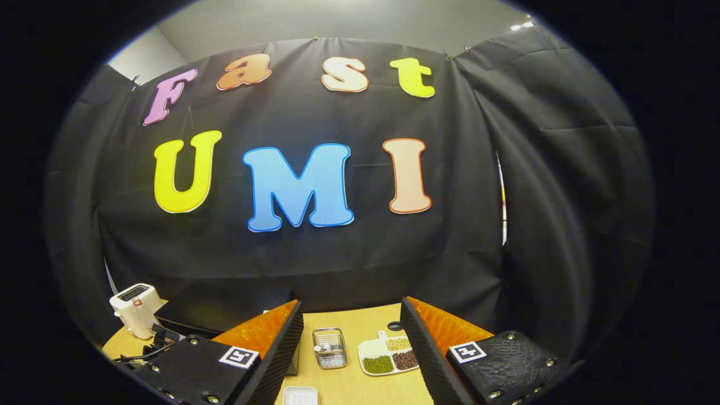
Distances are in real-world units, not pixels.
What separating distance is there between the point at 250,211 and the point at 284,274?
0.253 m

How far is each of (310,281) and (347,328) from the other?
0.701 ft

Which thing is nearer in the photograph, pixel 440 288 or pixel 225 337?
pixel 225 337

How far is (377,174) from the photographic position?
0.665 metres

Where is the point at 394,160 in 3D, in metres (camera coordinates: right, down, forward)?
(0.118, -0.162, 0.677)

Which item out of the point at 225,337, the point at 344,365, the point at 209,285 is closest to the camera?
the point at 225,337

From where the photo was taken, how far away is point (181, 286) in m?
0.474

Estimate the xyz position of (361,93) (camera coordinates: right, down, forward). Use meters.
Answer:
(0.014, -0.457, 0.660)

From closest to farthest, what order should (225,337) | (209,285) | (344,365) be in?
(225,337) < (344,365) < (209,285)

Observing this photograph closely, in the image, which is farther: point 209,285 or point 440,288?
point 440,288

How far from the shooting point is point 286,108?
0.597 meters

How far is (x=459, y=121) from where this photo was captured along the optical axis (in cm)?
71.6

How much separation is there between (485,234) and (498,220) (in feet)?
0.260

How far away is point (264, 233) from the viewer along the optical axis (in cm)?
57.8

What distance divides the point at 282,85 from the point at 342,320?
37.29 inches

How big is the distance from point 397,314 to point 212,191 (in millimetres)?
767

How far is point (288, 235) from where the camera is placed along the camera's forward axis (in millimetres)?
596

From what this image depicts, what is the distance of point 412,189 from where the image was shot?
69.0cm

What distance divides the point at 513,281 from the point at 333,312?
27.84 inches

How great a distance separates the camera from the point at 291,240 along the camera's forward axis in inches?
23.55

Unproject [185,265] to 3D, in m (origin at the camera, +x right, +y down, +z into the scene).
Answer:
(-0.609, 0.240, 0.492)

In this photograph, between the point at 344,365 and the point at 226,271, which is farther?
the point at 226,271

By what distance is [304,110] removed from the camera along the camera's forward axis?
2.007ft
